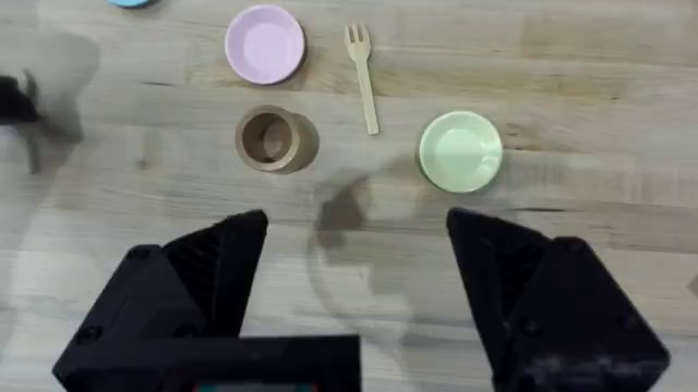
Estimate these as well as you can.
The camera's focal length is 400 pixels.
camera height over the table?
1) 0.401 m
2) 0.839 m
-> 1
